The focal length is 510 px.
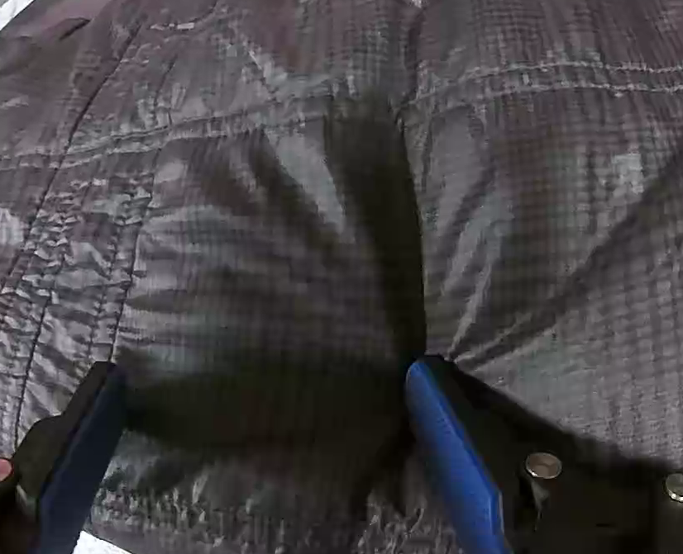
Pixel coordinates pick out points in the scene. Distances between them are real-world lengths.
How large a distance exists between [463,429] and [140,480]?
0.068 meters

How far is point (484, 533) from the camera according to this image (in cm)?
7.1

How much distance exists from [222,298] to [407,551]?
0.224ft

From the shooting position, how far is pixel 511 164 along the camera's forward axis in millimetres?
109

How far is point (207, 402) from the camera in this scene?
0.105m

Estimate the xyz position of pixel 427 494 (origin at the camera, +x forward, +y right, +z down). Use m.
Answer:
(0.096, 0.019, 0.044)

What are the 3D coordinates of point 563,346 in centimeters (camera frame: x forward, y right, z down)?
(9.5, 4.5, 1.4)

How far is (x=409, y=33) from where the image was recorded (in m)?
0.138

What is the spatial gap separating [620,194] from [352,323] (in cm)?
6.5

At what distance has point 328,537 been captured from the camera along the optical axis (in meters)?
0.094

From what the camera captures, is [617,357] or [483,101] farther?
[483,101]

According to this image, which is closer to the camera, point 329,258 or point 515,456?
point 515,456

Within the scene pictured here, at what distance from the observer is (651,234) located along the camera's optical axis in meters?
0.091

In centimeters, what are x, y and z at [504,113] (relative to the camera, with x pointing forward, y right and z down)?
(11.5, 4.0, -3.8)

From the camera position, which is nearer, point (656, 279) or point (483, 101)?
point (656, 279)

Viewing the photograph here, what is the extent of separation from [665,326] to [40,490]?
0.368 feet

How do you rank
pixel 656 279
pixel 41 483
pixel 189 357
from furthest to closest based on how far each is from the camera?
pixel 189 357 → pixel 656 279 → pixel 41 483

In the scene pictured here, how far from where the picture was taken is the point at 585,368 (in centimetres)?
9.2

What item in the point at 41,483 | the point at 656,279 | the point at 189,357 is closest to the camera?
the point at 41,483

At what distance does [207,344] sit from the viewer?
10.9 cm

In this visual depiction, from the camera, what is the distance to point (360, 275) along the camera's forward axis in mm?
115
